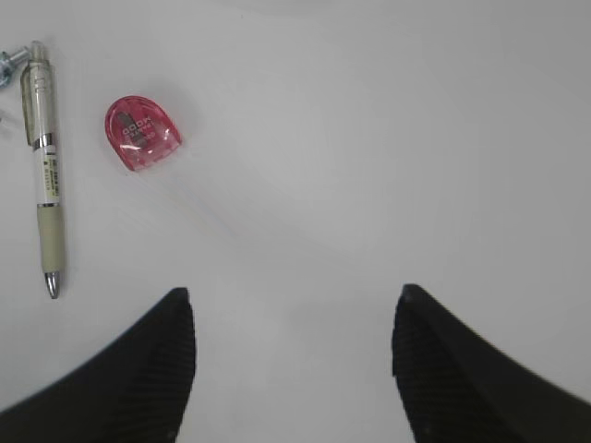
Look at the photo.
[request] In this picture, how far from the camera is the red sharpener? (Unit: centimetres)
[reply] Close to 27.1 cm.
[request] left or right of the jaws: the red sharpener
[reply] The red sharpener? left.
